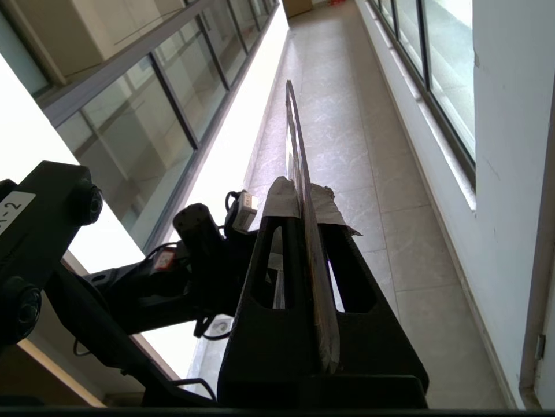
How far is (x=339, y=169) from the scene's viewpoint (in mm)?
2806

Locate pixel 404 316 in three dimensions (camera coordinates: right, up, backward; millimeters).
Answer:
(574, -484, -1688)

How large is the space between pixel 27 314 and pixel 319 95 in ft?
13.27

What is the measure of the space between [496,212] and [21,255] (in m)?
1.04

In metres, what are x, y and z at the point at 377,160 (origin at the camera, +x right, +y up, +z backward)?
(0.720, 0.342, -2.699)

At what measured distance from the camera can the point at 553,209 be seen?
692 millimetres

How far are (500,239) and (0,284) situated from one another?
107.3 cm

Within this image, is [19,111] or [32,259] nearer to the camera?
[32,259]

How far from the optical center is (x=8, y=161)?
3.178 feet

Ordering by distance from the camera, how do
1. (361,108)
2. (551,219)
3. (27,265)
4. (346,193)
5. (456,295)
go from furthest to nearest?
(361,108) > (346,193) > (456,295) > (551,219) > (27,265)

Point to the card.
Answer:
(295, 133)

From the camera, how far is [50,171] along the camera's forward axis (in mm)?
171

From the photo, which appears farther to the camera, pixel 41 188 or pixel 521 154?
pixel 521 154

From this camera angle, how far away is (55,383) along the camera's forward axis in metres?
1.16

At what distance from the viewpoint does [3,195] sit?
0.15m

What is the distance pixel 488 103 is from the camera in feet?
2.75

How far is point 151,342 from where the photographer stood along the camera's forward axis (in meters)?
1.40

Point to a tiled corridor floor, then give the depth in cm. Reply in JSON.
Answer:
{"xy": [387, 174], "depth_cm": 252.9}

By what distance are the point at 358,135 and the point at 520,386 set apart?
2.26m
